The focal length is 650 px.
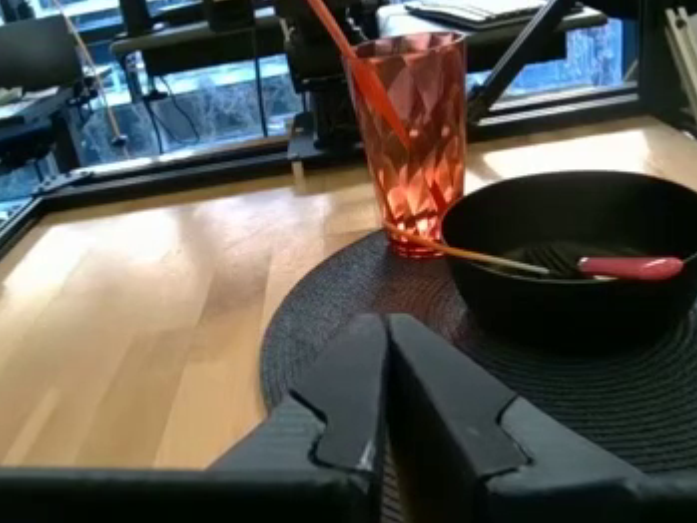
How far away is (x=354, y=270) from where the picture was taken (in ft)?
1.714

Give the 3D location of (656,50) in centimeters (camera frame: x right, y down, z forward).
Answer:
(33.2, -22.8, 69.7)

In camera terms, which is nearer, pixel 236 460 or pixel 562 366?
pixel 236 460

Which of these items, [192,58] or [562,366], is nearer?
[562,366]

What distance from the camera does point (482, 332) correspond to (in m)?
0.413

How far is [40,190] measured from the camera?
2.725 feet

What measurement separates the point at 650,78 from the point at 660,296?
0.464 metres

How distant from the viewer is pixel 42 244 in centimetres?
71.0

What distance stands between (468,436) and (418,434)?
1.7 cm

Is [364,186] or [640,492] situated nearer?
[640,492]

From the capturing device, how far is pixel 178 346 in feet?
1.519

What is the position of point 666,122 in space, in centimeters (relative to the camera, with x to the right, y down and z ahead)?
(35.2, -15.4, 72.0)

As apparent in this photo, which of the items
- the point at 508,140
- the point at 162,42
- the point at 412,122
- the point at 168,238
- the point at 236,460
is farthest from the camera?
the point at 162,42

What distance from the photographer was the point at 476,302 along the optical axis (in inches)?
15.77

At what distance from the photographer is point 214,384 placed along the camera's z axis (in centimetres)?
41.3

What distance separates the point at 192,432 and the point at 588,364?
0.741 feet

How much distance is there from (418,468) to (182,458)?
0.978 feet

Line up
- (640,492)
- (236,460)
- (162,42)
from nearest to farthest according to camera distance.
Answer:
(640,492) → (236,460) → (162,42)

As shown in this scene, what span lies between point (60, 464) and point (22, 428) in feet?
0.186

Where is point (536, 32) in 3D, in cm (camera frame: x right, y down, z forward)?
(20.7, -25.3, 70.8)

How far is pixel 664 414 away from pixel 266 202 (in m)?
0.479

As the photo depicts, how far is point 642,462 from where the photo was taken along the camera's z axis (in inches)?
11.74

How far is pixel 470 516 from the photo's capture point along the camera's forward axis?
0.204 ft
